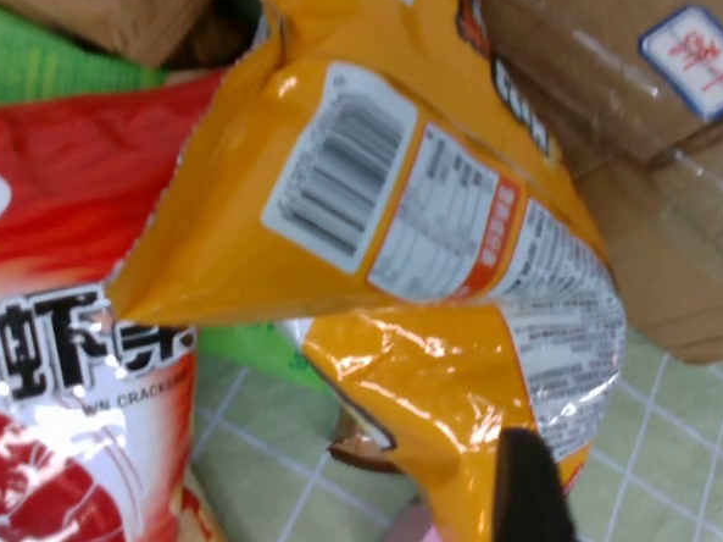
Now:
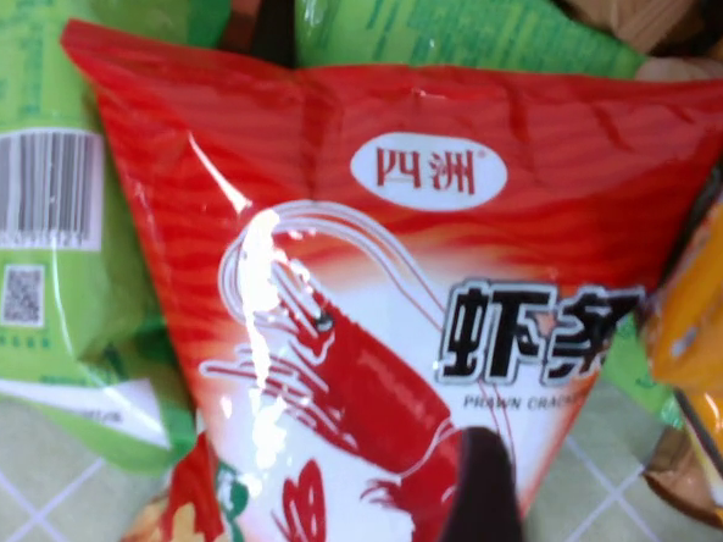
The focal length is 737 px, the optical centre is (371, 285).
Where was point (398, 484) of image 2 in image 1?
[6, 522]
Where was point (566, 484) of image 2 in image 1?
[265, 484]
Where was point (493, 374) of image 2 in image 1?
[67, 384]
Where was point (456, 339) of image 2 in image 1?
[14, 361]
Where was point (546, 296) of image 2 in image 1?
[93, 294]
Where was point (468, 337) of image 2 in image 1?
[26, 355]
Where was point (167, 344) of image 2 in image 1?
out of view
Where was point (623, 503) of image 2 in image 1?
[323, 483]
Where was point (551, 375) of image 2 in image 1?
[131, 368]
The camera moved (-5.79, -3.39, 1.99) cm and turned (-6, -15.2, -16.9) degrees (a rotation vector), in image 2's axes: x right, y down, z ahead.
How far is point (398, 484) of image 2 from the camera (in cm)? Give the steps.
Same point in image 1: (6, 522)
Lens distortion: small
With the camera's turn undone = (6, 522) rotated by (6, 15.2, 16.9) degrees = (193, 347)
Shift in x = 193 - 398 = -205 px
Pixels from centre = 193 - 371 = -178 px
Depth = (focal length * move right - pixels from centre * move ahead) / shift = (737 * (-5.79) - (-178) * 1.99) / (-205) = (-4267.23 - (-354.22)) / (-205) = -3913.01 / (-205) = 19.1 cm
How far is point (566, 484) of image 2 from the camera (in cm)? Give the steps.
Same point in image 1: (265, 484)
Lens distortion: small
With the camera's turn undone = (265, 484) rotated by (6, 15.2, 16.9) degrees = (419, 392)
Shift in x = 419 - 566 = -147 px
Pixels from centre = 419 - 371 = 48 px
Depth = (focal length * move right - pixels from centre * move ahead) / shift = (737 * (-5.79) - 48 * 1.99) / (-147) = (-4267.23 - 95.52) / (-147) = -4362.75 / (-147) = 29.7 cm
